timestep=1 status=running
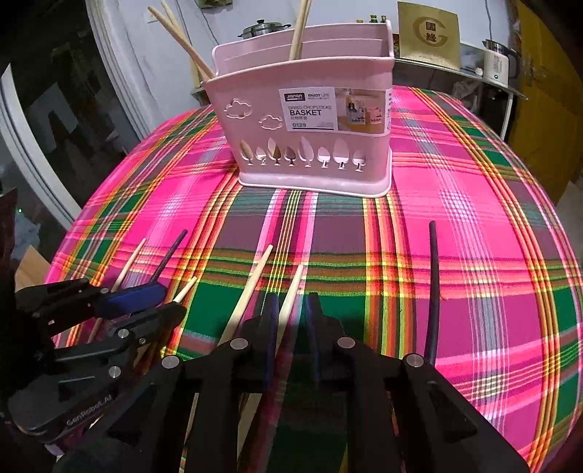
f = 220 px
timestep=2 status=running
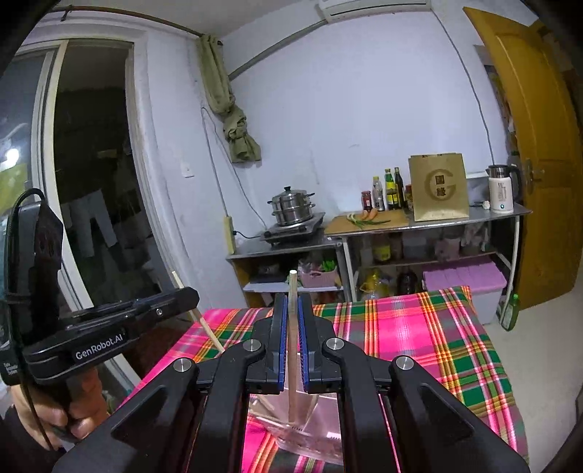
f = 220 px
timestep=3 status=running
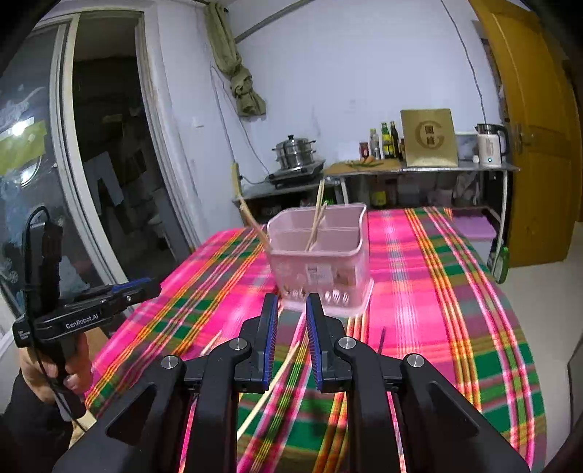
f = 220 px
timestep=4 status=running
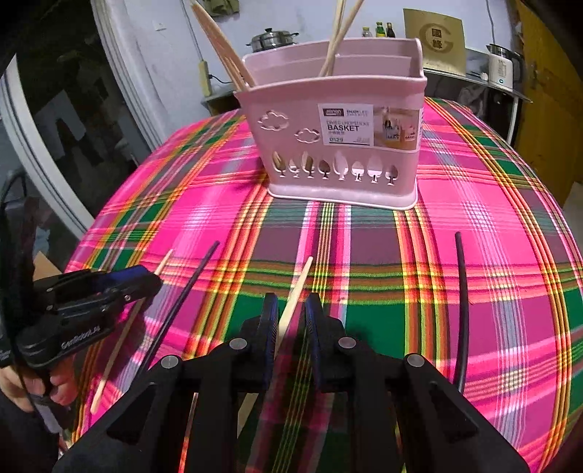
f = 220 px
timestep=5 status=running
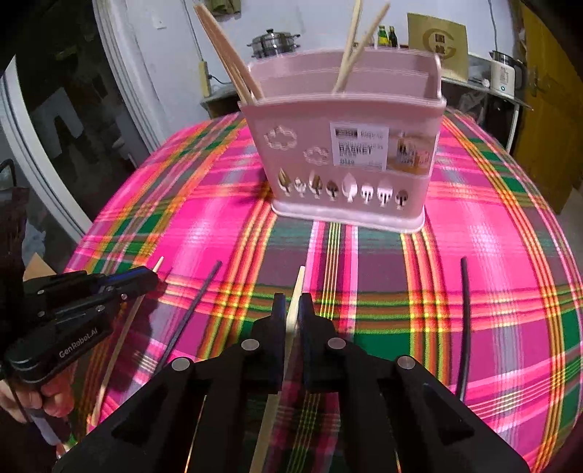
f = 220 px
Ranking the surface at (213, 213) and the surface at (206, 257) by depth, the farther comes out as the surface at (213, 213).
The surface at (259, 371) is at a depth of 0.070 meters.
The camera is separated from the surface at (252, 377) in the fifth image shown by 0.067 meters.
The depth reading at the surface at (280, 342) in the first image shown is 0.117 meters.
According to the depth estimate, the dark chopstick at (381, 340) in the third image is 0.257 meters from the camera.
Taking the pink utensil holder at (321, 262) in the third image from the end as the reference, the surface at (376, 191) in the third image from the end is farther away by 1.135 meters.
